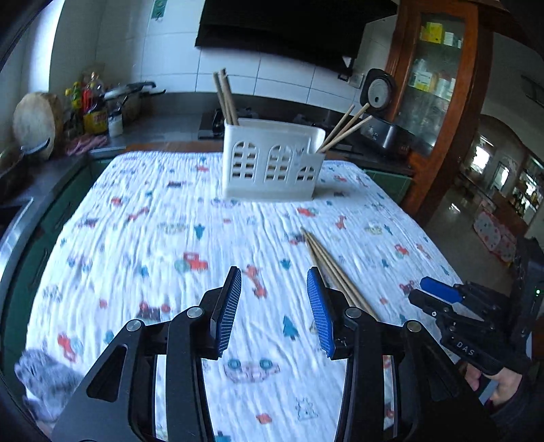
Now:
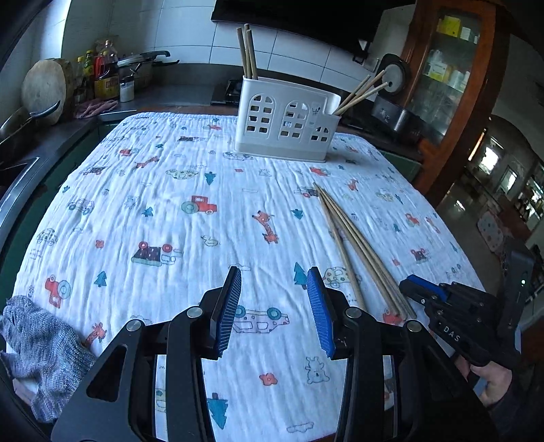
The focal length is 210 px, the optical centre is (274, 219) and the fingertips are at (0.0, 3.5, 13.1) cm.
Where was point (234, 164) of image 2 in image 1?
[222, 212]
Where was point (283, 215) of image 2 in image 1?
[271, 267]
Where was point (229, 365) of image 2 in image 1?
[229, 408]
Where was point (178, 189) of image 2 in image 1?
[170, 246]
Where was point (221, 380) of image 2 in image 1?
[224, 420]
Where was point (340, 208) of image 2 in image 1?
[327, 253]
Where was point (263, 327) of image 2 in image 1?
[257, 376]
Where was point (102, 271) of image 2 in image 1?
[109, 330]
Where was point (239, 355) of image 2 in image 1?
[237, 400]
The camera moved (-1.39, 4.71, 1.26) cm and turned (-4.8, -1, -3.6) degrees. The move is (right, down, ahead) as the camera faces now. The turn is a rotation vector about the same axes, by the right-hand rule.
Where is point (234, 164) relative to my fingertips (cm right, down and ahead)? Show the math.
In image 1: (222, 212)
Lens distortion: too large to triangulate
Depth ≈ 34.5 cm
Right of the camera ≈ -6.8 cm
Down from the camera ≈ -9.5 cm
Offset = (right, down, depth) − fingertips = (-6.8, -9.5, 34.5) − (0.0, 3.5, 13.1) = (-6.8, -13.0, 21.4) cm
Would the fingertips close on that exact spot? no
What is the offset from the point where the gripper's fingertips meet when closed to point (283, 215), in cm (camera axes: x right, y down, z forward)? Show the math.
In image 1: (271, 267)
Lens distortion: small
Corrected for the turn = (271, 267) rotated by (4.8, 1, 3.6) degrees = (272, 249)
Disparity in y = 249 − 215 = 34 px
Pixels from centre = 249 − 219 = 30 px
Depth = (focal length × move down − pixels from centre × move ahead) ÷ disparity = (210 × 4.71 − 30 × 1.26) ÷ 34 = (989.1 − 37.8) ÷ 34 = 951.3 ÷ 34 = 28.0 cm
Right of the camera = (x − centre x) × depth ÷ focal length = (283 − 274) × 28.0 ÷ 210 = 1.2 cm
Down from the camera = (y − centre y) × depth ÷ focal length = (215 − 219) × 28.0 ÷ 210 = -0.5 cm
Offset = (right, down, depth) − fingertips = (1.2, -0.5, 28.0) − (0.0, 3.5, 13.1) = (1.2, -4.0, 14.9) cm
Would the fingertips close on that exact spot? no
